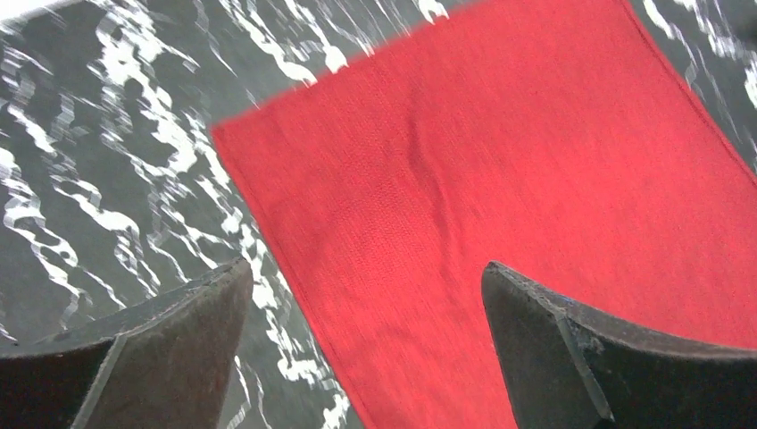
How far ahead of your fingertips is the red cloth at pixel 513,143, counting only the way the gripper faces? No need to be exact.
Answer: 0.24 metres
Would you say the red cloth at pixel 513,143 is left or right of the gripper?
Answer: right
